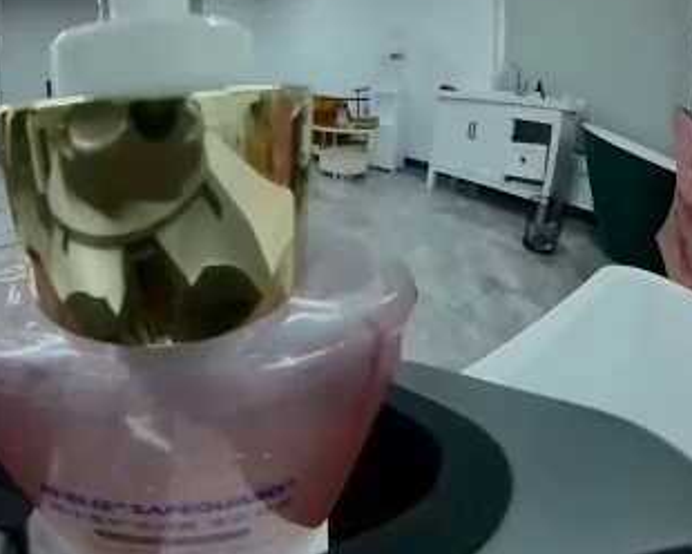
How distant is the surface at (512, 215) from the surface at (300, 45)? Answer in m.
Answer: 3.46
What is the depth value of the surface at (512, 215)? Answer in m.
Answer: 2.46
Can you tell if the surface at (389, 48) is closer to the camera than the surface at (329, 65)? Reply YES or NO.
Answer: YES
